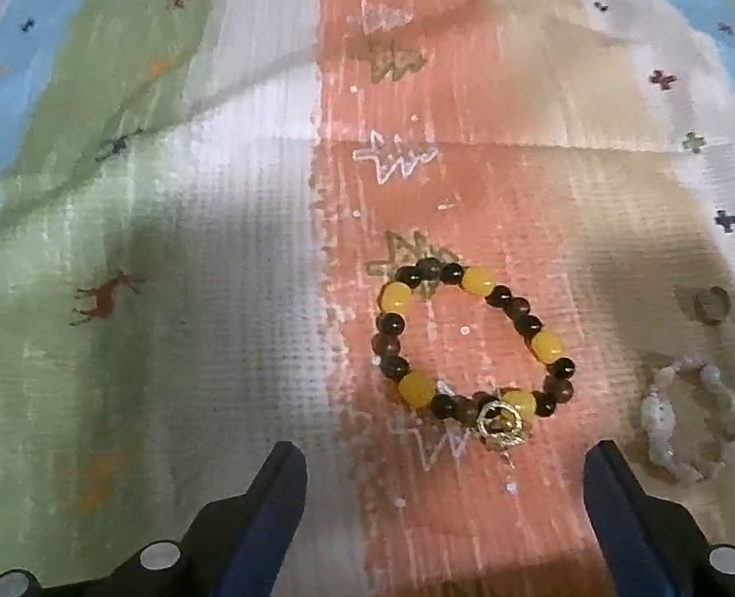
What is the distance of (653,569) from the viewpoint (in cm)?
6.7

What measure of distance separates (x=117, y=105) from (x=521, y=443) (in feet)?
0.917

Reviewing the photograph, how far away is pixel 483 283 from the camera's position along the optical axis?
0.766 feet

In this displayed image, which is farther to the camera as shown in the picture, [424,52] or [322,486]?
[424,52]

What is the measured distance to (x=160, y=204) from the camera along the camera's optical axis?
0.815 feet

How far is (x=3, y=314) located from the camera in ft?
0.713

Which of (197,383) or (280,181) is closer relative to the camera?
(197,383)

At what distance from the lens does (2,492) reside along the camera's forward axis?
18.1 centimetres

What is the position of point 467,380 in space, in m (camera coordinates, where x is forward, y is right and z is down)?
(0.217, 0.040, 0.033)

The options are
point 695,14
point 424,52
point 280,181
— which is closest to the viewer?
point 280,181

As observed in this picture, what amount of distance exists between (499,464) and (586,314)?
0.272 ft

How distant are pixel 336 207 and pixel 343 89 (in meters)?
0.074

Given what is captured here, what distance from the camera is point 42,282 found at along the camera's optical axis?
0.742 ft

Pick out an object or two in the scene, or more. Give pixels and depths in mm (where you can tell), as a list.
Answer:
- striped cloth (81, 178): 245 mm
- yellow-and-brown bracelet (470, 355)

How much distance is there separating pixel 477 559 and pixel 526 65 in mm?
281

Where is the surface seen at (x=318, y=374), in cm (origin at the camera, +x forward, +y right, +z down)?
(21.4, -2.0, 3.0)

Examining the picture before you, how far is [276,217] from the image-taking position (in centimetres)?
25.0

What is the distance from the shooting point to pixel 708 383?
0.218 meters
